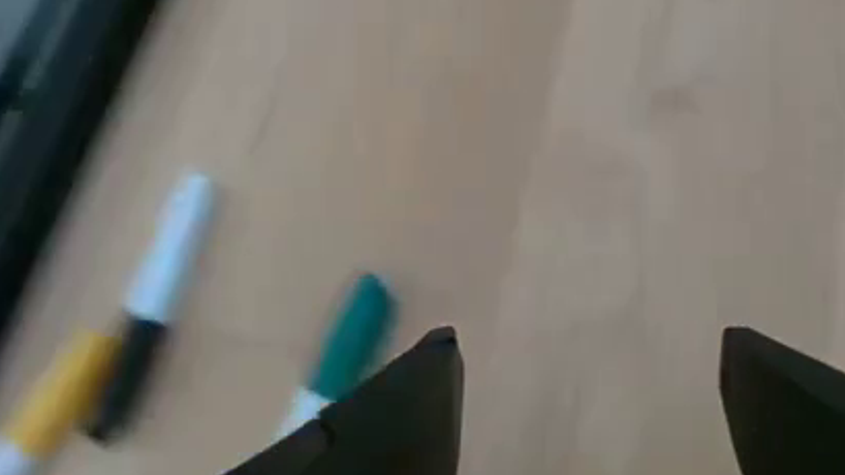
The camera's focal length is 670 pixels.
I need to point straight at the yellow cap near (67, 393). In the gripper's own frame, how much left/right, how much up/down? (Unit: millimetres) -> Left: 155mm; down: 63mm.
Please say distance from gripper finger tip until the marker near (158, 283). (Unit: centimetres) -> 16.8cm.
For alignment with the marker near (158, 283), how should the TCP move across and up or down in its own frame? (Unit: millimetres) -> Left: 130mm; down: 33mm.
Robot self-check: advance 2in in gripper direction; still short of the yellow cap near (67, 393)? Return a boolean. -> True
